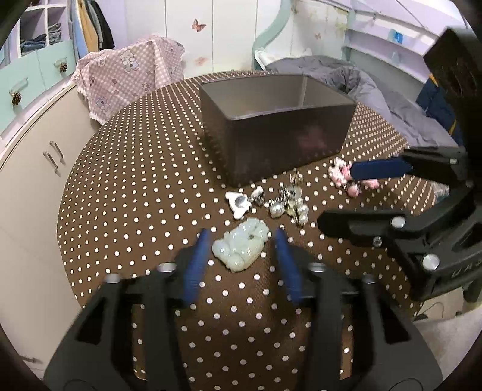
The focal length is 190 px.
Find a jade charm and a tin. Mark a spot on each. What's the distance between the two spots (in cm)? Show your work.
Jade charm: at (240, 247), depth ~ 11.9 cm
Tin: at (271, 141), depth ~ 13.8 cm
Offset across the image ~ 7.8 cm
Depth offset = 13.8 - 11.9 = 1.9 cm
Straight-line distance = sqrt(offset across the image**2 + depth offset**2) = sqrt(7.8**2 + 1.9**2) = 8.0 cm
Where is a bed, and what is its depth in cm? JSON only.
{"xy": [346, 75], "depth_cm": 86.9}
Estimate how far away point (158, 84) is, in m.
0.756
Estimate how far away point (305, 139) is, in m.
0.153
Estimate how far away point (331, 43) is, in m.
1.405
